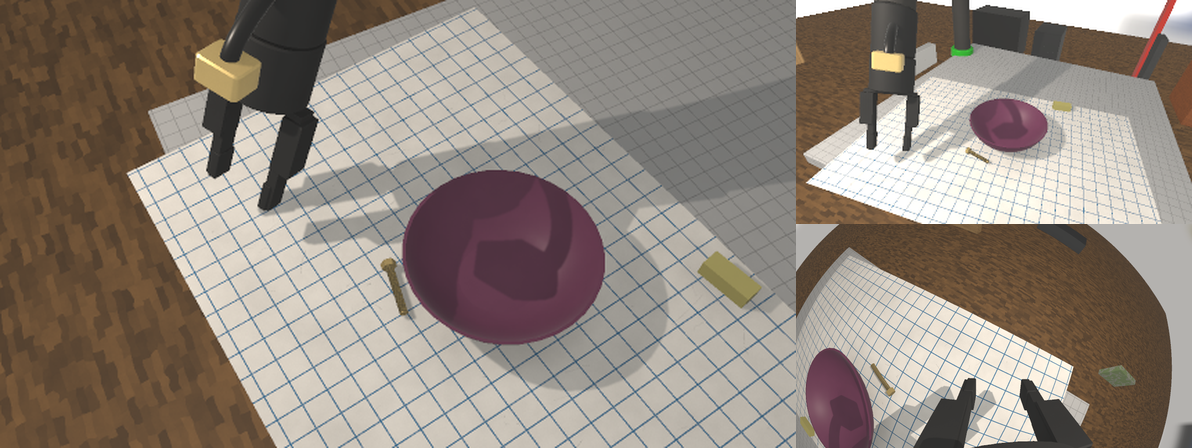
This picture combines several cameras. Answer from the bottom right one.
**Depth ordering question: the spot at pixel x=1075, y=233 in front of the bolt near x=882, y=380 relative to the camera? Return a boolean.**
false

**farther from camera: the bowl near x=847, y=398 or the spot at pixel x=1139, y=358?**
the spot at pixel x=1139, y=358

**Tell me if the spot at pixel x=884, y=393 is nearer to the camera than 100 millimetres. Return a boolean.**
false

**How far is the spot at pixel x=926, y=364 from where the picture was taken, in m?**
0.189 metres

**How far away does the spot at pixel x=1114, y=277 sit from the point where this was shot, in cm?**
180.2 centimetres

